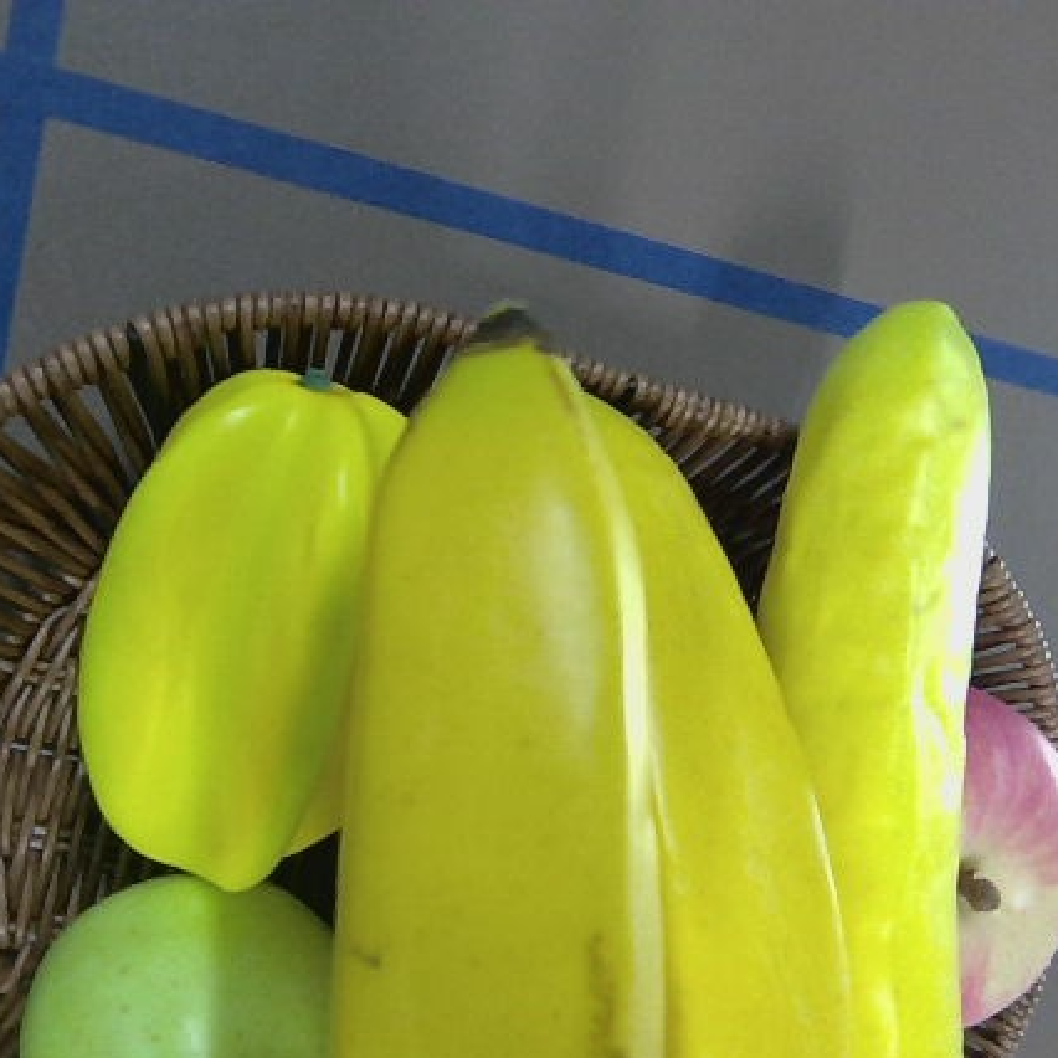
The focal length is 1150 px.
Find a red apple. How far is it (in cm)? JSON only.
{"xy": [1026, 838], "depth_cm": 24.1}
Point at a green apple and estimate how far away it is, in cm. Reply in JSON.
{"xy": [177, 1007], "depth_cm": 22.0}
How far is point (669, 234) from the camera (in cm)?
28.6
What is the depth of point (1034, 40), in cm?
30.7
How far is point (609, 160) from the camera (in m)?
0.279
